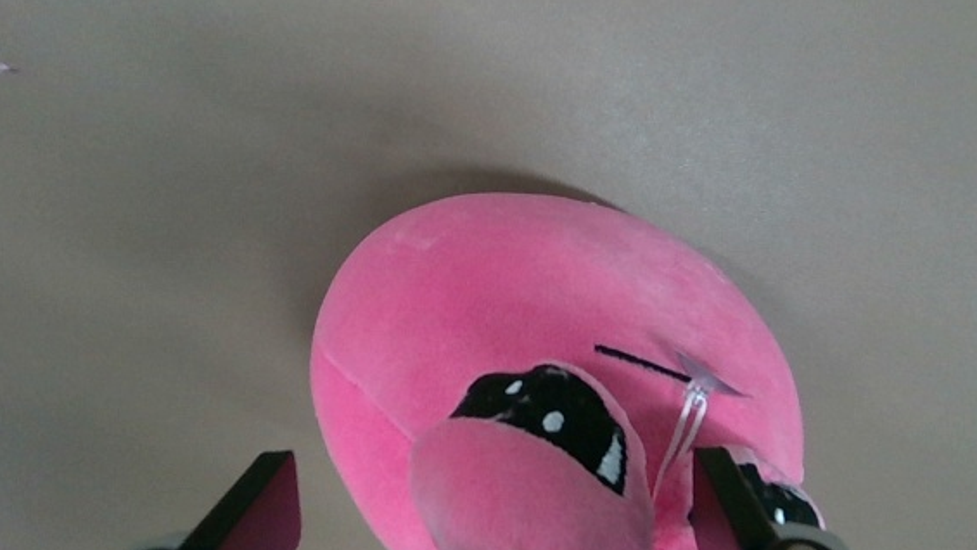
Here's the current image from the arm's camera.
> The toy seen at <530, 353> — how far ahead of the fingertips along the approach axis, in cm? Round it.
2
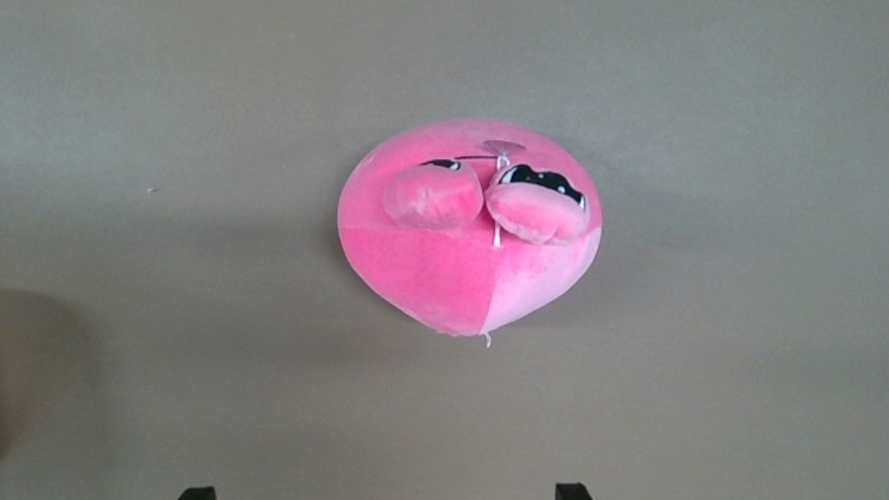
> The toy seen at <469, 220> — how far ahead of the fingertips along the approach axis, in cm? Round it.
15
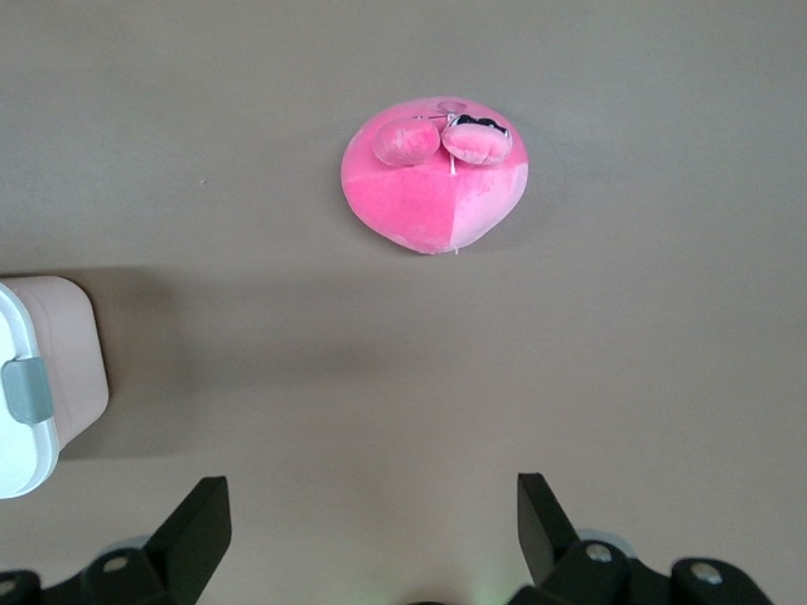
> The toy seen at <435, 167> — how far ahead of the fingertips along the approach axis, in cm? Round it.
27
